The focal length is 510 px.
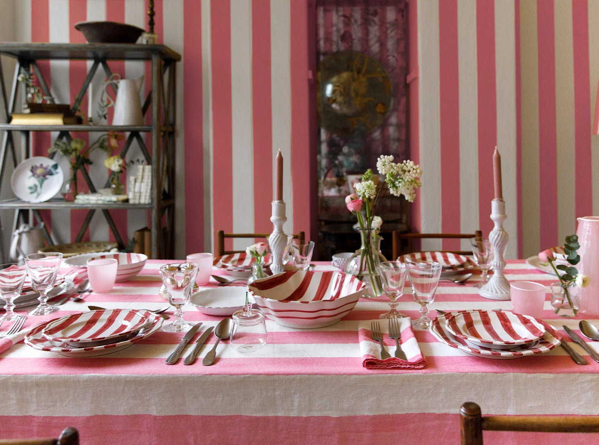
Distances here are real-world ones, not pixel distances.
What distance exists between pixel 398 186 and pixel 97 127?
86.6 inches

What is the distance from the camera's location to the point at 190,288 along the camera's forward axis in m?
1.22

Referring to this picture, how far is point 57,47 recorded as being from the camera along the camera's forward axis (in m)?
2.93

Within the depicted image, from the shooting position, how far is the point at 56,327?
1.14 meters

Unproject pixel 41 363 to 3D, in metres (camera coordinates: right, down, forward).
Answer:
(-0.52, 0.28, 1.02)

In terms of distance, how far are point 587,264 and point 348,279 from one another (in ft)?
2.02

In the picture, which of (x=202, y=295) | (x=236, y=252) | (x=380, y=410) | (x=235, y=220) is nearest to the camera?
(x=380, y=410)

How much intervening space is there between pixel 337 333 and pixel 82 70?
9.58ft

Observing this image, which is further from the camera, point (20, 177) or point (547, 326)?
point (20, 177)

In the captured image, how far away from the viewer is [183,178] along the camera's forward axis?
3.39 m

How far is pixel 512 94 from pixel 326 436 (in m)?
2.52

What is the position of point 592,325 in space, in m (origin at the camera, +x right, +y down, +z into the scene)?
(0.67, 0.23, 1.16)

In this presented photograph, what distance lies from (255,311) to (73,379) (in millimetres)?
396

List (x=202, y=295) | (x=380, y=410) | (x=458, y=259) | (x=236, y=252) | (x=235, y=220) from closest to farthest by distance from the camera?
(x=380, y=410), (x=202, y=295), (x=458, y=259), (x=236, y=252), (x=235, y=220)

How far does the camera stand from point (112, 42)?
9.79 ft

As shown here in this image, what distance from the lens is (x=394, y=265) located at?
125 cm

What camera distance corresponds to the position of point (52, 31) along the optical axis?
3.36 m

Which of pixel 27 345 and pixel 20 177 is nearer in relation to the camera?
pixel 27 345

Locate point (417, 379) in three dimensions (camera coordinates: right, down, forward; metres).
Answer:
(0.22, 0.29, 0.95)

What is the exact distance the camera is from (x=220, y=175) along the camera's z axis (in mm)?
3025

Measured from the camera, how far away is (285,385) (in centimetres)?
96

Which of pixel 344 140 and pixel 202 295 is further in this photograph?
pixel 344 140

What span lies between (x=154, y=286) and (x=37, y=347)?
2.07 ft
